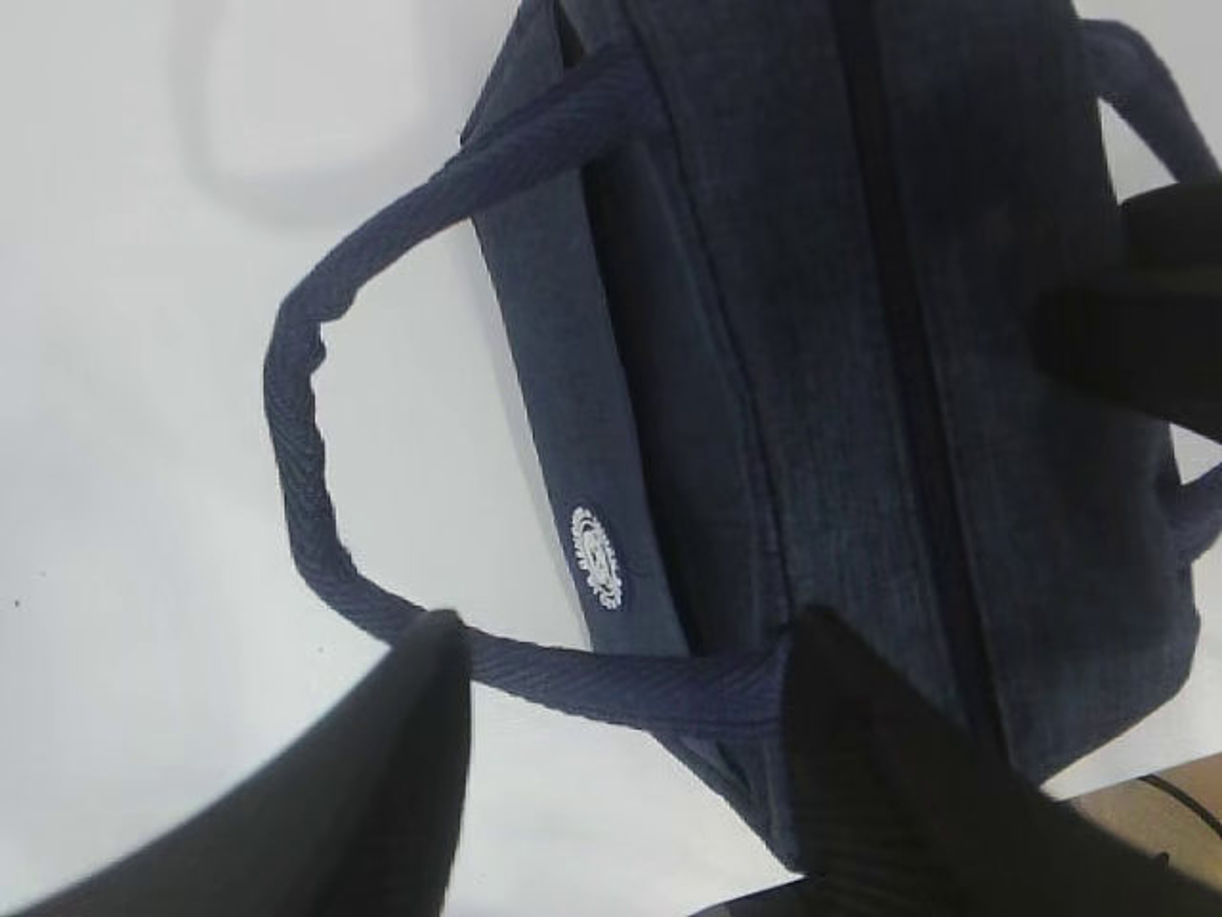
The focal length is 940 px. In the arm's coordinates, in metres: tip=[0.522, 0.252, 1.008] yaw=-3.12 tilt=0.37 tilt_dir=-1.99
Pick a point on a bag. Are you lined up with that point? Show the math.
Bag: at (778, 228)
Where the gripper would land: (520, 496)
Offset right in the image ≈ 0.034 m
Offset up in the image ≈ 0.068 m
Image right, in the arm's axes = (cos(yaw), sin(yaw)) = (cos(-3.12), sin(-3.12)) = (-1.000, -0.022)
Image up, in the arm's axes = (-sin(yaw), cos(yaw)) = (0.022, -1.000)
Move = offset right · image right + offset up · image up = 0.034 · (-1.000, -0.022) + 0.068 · (0.022, -1.000) = (-0.033, -0.069) m
Target = tip + move = (0.522, 0.252) + (-0.033, -0.069) = (0.489, 0.183) m
Length of the move = √((-0.033)² + (-0.069)²) = 0.076 m
Lined up (within 0.02 m)? 0.076 ≥ 0.02, so no
